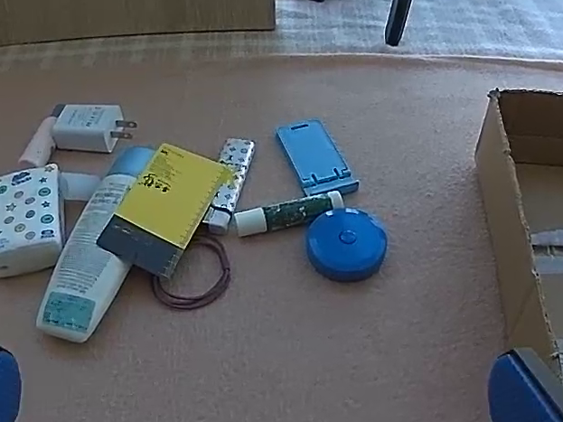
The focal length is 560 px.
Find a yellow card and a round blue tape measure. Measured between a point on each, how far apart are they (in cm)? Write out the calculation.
Yellow card: at (171, 209), depth ≈ 35.1 cm
Round blue tape measure: at (347, 245), depth ≈ 33.2 cm
Difference in the image plane ≈ 11.0 cm
Depth difference = 35.1 - 33.2 = 1.9 cm
Straight-line distance = √(difference in the image plane² + depth difference²) = √(11.0² + 1.9²) = 11.2 cm
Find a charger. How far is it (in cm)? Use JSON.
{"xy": [89, 127], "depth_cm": 40.8}
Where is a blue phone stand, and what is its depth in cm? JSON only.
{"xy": [314, 154], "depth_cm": 39.7}
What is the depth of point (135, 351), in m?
0.31
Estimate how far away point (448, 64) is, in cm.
47.2
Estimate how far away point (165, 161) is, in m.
0.37
